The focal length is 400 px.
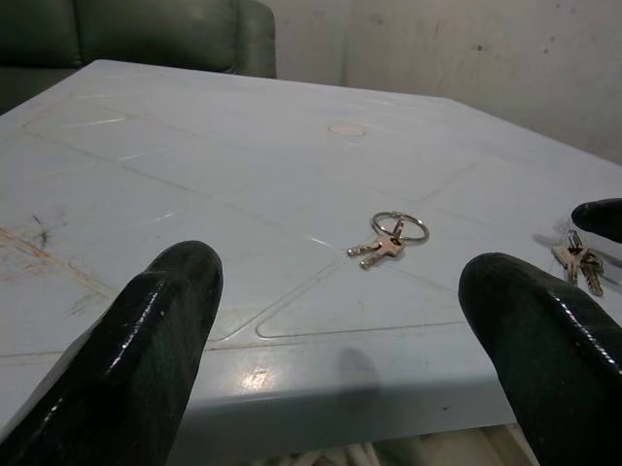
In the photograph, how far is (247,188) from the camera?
31.8 centimetres

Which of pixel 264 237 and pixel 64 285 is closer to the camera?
pixel 64 285

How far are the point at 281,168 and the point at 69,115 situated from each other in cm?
26.2

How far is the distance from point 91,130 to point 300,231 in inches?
10.72

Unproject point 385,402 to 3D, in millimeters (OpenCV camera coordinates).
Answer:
(31, 74, 171)

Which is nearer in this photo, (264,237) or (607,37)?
(264,237)

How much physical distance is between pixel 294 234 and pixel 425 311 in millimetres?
99

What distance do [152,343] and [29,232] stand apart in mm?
218

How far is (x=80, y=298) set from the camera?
0.614 feet

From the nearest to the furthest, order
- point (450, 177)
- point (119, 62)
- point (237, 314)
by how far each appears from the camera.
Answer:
point (237, 314), point (450, 177), point (119, 62)

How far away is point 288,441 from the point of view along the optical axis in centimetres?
16.6

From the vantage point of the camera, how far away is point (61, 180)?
0.291 meters

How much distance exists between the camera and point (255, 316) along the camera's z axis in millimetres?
193

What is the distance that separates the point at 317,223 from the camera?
0.920 ft

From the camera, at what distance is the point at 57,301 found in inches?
7.25

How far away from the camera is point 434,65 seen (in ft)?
3.600

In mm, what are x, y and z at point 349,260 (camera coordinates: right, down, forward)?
(21, 17, 245)

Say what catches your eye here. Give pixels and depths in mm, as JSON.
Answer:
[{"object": "ringed key", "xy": [390, 238], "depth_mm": 265}]
